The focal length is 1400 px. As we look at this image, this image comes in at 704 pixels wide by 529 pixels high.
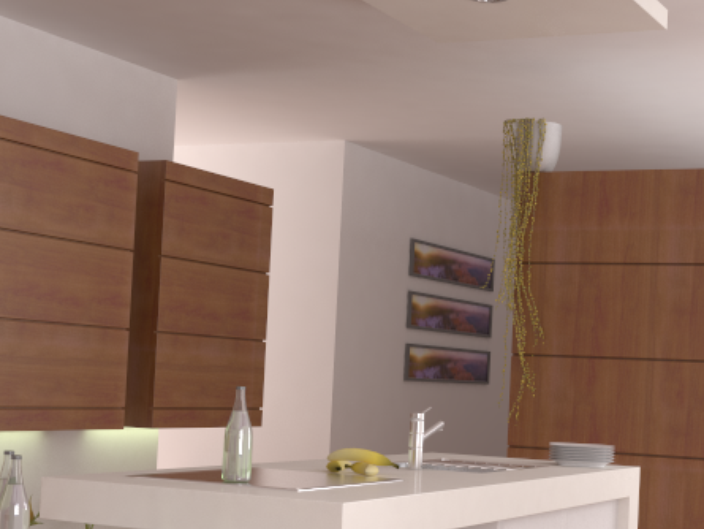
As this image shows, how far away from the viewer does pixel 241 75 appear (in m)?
6.89

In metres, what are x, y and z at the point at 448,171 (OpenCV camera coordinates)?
(0.66, -0.63, 9.60)

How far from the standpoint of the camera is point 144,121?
22.5ft

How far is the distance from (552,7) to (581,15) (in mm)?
136

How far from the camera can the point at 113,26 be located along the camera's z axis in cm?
608

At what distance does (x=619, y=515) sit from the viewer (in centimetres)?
478

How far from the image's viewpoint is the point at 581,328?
5.94 metres

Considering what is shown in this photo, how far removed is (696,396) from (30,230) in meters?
2.75

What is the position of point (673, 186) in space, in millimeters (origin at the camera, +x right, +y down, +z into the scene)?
(1343, -329, 5803)

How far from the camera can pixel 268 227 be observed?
713cm

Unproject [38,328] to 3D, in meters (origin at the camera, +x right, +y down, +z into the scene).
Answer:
(-1.23, 0.26, 5.67)

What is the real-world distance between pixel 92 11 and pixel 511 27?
180 cm

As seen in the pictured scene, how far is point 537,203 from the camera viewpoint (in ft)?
20.0

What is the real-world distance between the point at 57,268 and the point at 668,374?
253 cm

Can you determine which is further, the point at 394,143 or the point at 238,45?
the point at 394,143

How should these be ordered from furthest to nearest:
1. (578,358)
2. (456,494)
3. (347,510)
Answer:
(578,358) > (456,494) > (347,510)

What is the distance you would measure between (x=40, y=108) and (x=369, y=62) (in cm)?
146

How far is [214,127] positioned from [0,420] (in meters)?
3.29

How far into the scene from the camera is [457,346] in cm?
1005

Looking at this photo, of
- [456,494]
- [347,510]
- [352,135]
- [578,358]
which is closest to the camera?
[347,510]

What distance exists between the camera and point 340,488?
3.38 metres

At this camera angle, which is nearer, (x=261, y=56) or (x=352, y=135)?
(x=261, y=56)

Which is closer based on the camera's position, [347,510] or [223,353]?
[347,510]
